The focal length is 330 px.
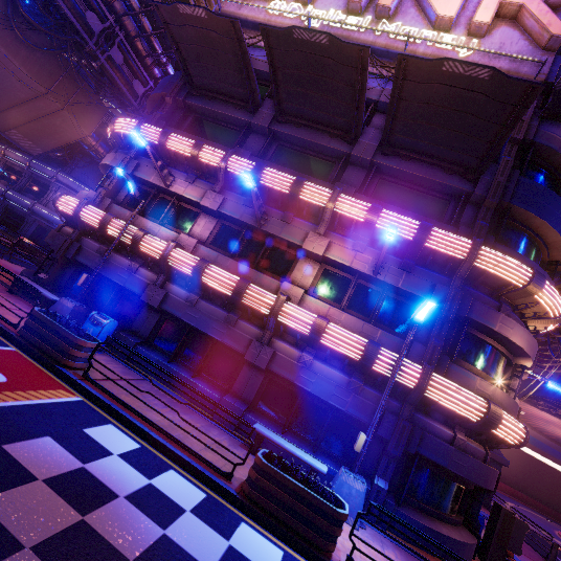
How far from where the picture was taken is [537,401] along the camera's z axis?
35242 millimetres

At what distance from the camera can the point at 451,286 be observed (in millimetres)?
11778

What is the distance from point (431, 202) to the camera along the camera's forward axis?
44.9 feet

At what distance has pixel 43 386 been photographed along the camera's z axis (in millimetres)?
7959

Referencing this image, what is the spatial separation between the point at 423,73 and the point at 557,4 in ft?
28.5

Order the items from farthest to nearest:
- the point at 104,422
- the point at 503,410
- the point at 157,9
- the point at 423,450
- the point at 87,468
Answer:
1. the point at 157,9
2. the point at 503,410
3. the point at 423,450
4. the point at 104,422
5. the point at 87,468

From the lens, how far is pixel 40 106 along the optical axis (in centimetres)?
2281

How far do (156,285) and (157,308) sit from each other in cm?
94

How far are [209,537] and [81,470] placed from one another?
2.47m

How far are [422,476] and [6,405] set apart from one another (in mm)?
11696

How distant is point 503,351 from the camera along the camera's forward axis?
1233 centimetres

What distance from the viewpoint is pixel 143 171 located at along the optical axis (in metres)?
15.6

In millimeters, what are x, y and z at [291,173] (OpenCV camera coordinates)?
(472, -4692, 14270)

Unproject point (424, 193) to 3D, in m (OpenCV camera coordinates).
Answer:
(5.98, -3.67, 13.81)

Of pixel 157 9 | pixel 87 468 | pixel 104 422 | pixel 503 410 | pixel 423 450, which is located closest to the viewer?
pixel 87 468

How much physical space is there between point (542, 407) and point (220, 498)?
4365cm

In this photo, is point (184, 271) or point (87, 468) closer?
point (87, 468)

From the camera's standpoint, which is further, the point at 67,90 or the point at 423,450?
the point at 67,90

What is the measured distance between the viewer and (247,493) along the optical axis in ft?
24.7

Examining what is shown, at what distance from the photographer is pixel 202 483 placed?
7.64 m

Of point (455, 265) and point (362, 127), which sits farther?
point (362, 127)

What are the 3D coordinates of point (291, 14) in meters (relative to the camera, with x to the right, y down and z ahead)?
(0.51, -12.45, 14.86)

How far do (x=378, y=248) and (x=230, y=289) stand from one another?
5.84m
